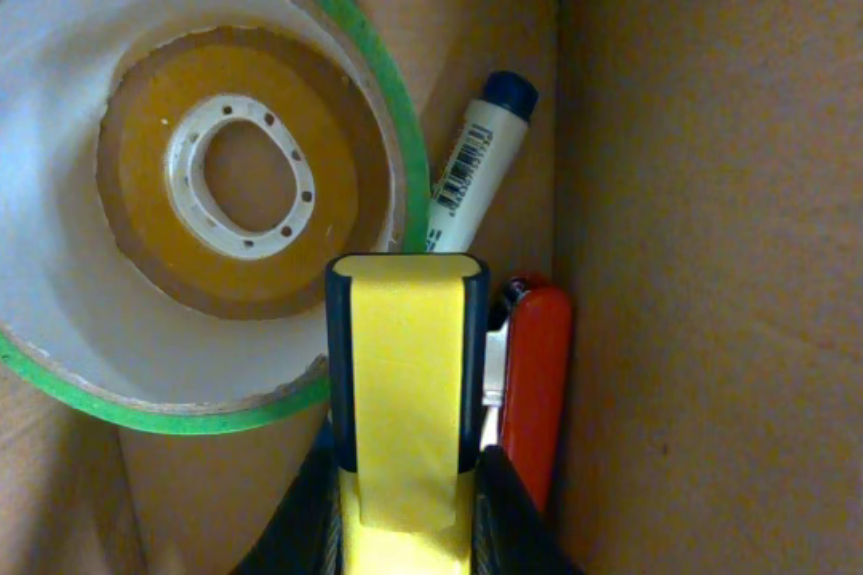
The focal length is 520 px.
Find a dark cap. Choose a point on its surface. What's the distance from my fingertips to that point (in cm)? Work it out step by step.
Where the fingertips would meet: pixel (406, 472), depth ≈ 9.5 cm
Dark cap: pixel (509, 93), depth ≈ 12.4 cm
Forward = object depth - fingertip depth = 12.4 - 9.5 = 2.9 cm
Right of the fingertips ≈ 2.4 cm
Down from the fingertips ≈ -8.0 cm
Straight-line distance = √(forward² + right² + down²) = √(2.9² + 2.4² + (-8.0)²) = 8.8 cm
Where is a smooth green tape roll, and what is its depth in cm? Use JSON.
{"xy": [39, 376], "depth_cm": 9.4}
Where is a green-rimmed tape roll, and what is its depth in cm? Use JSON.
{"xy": [184, 412], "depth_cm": 10.0}
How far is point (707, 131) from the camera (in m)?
0.08
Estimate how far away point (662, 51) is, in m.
0.09
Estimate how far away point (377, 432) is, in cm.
7.9
